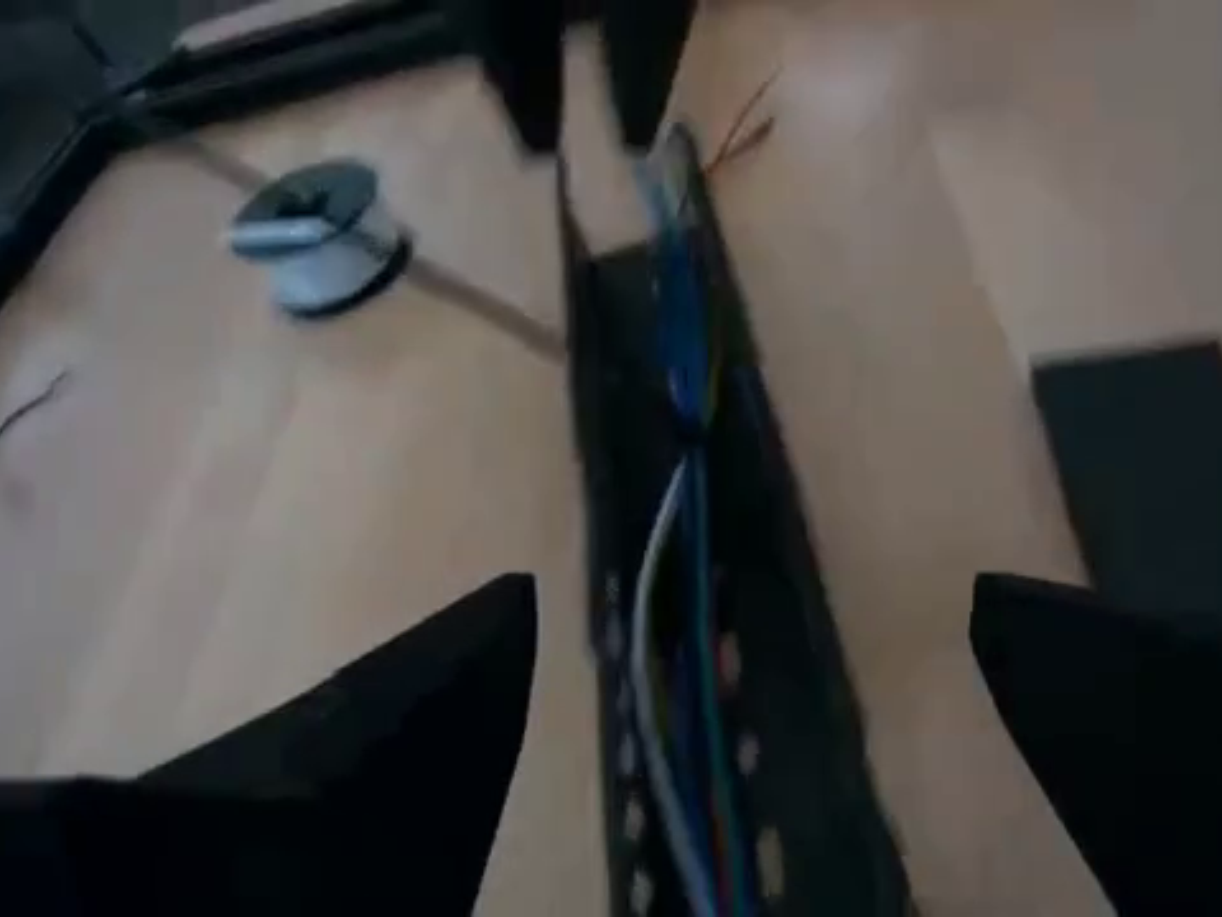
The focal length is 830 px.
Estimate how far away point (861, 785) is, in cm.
17.8
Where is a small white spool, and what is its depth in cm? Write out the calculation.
Pixel: (316, 233)
Edges: (265, 268), (380, 209)
Size in pixels = √((380 - 265)² + (268 - 209)²) = 129 px
True size ≈ 5.3 cm
Depth = focal length × true size / size in pixels = 830 × 5.3 / 129 = 34.1 cm
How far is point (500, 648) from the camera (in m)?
0.084
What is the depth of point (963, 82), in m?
0.337
